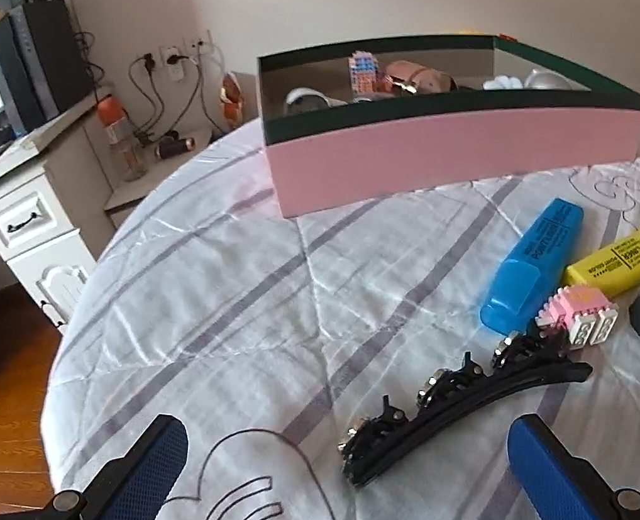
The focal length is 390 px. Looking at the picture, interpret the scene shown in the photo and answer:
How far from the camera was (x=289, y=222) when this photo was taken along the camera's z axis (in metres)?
0.21

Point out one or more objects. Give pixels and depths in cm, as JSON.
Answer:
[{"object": "blue highlighter", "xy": [533, 266], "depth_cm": 13.8}, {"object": "yellow highlighter", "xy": [627, 260], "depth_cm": 13.7}, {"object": "pink block toy", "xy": [583, 314], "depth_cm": 11.5}, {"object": "black hair clip", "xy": [448, 402], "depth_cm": 10.8}]

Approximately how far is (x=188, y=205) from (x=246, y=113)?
1053mm

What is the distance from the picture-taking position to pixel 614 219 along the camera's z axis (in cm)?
17.7

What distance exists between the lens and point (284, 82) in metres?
0.38

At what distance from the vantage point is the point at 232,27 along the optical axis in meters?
1.05

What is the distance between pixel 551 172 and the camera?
221 millimetres

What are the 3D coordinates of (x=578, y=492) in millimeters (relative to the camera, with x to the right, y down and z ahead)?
(55, 48, 58)

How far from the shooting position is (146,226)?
239 mm

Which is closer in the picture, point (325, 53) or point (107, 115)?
point (325, 53)

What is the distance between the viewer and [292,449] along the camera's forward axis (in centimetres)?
11.2

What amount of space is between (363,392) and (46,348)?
1.52 meters

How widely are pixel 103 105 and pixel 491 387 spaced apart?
1101 mm

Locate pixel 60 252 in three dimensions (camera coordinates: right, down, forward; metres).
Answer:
(-0.674, -0.040, 0.842)

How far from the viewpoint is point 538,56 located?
308 millimetres

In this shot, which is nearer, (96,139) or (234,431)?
(234,431)

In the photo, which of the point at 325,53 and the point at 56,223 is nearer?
the point at 325,53

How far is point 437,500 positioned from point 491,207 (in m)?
0.16
